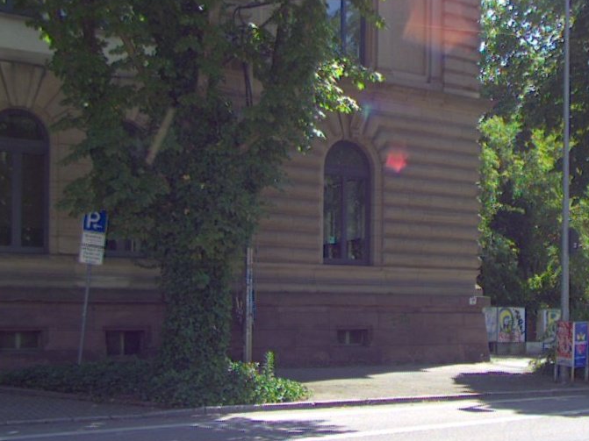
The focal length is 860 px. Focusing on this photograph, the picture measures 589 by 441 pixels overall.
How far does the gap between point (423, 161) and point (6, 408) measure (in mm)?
13276

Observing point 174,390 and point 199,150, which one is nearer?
point 174,390

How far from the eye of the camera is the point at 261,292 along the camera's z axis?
66.8 feet

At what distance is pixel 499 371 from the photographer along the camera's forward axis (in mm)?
19830

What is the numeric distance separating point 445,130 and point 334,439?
48.1 feet

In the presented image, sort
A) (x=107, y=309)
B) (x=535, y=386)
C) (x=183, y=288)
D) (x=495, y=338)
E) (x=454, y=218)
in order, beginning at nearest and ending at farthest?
(x=183, y=288) < (x=535, y=386) < (x=107, y=309) < (x=454, y=218) < (x=495, y=338)

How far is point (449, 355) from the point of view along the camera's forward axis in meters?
22.7

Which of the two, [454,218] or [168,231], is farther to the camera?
[454,218]

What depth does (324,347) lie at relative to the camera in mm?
21105

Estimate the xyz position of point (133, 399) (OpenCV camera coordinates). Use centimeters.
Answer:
(-249, 268, 1344)

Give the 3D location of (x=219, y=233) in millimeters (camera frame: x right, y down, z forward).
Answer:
(-1193, 221, 14103)

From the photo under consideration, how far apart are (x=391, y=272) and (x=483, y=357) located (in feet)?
11.8

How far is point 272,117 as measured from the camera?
1400 centimetres

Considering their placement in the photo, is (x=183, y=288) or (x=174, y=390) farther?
(x=183, y=288)

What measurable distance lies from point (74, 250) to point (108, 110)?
572cm

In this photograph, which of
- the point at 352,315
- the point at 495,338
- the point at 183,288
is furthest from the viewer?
the point at 495,338

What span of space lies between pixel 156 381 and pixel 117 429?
2055 mm

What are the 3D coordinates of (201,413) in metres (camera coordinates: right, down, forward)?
(-1.39, 2.79, 12.89)

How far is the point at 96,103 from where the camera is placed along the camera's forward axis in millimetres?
14048

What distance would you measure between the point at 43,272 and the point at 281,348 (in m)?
5.63

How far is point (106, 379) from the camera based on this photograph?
1403 cm

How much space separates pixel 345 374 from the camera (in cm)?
1820

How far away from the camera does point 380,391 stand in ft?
49.9
